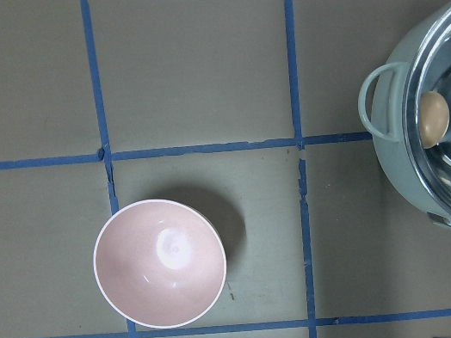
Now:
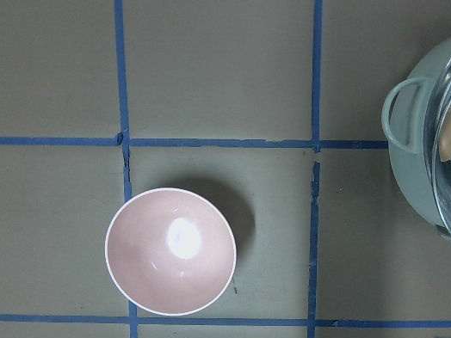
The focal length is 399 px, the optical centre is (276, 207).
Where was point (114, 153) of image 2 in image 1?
[96, 169]
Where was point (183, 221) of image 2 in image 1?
[171, 231]
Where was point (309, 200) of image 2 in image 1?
[298, 199]
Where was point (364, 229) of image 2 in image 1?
[356, 223]
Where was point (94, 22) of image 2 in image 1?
[64, 40]
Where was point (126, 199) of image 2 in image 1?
[112, 214]
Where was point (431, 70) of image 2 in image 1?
[405, 54]
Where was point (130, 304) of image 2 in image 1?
[126, 319]
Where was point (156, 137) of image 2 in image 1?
[137, 149]
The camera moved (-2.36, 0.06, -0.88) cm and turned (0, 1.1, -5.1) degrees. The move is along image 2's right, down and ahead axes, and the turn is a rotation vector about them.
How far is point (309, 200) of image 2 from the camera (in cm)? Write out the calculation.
Same point in image 1: (298, 199)
Lens distortion: small
With the camera's turn undone = (298, 199) rotated by (0, -1.1, 5.1) degrees = (291, 201)
Disparity in x = 291 - 309 = -18 px
Pixels from centre = 291 - 276 = 15 px
Depth = (focal length * move right - pixels from centre * move ahead) / disparity = (399 * (-2.36) - 15 * (-0.88)) / (-18) = (-941.64 - (-13.2)) / (-18) = -928.44 / (-18) = 51.6 cm
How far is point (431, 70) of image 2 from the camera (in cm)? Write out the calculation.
Same point in image 1: (405, 54)
Lens distortion: small
With the camera's turn undone = (405, 54) rotated by (0, -1.1, 5.1) degrees = (410, 67)
Disparity in x = 410 - 431 = -21 px
Pixels from centre = 410 - 276 = 134 px
Depth = (focal length * move right - pixels from centre * move ahead) / disparity = (399 * (-2.36) - 134 * (-0.88)) / (-21) = (-941.64 - (-117.92)) / (-21) = -823.72 / (-21) = 39.2 cm
